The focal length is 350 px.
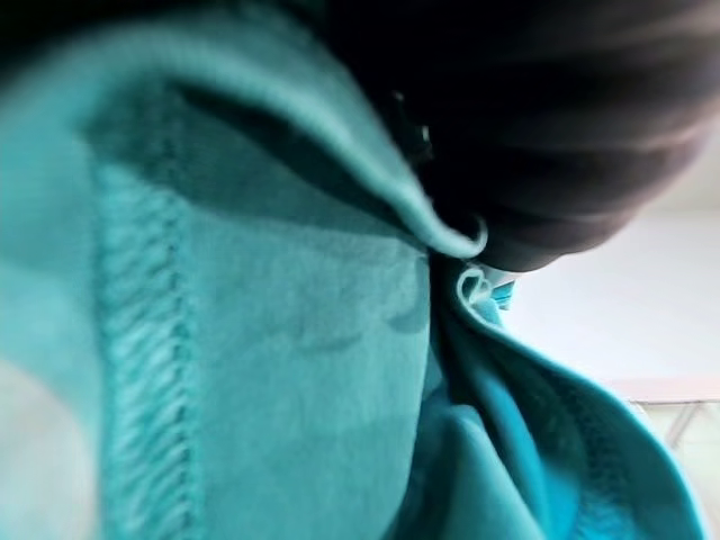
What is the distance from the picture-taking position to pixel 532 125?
0.066 meters

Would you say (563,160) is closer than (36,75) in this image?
No

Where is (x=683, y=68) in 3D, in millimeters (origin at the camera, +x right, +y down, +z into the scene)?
(47, -33, 52)

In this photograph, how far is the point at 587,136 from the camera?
0.061m

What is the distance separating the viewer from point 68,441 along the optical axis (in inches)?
1.73

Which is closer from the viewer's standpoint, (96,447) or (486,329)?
(96,447)

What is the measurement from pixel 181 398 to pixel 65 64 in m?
0.046

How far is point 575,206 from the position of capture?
72 millimetres

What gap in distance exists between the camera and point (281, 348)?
0.220 feet

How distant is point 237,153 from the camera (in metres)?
0.058

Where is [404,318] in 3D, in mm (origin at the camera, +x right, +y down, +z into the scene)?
(8, 6, 76)

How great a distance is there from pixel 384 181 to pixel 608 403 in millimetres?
65

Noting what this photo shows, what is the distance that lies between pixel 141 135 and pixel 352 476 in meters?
0.065

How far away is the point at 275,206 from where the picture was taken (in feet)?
0.236

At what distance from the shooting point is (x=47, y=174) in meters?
0.045

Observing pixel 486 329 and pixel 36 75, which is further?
pixel 486 329

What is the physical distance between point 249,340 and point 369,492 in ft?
0.118

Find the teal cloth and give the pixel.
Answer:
(282, 372)
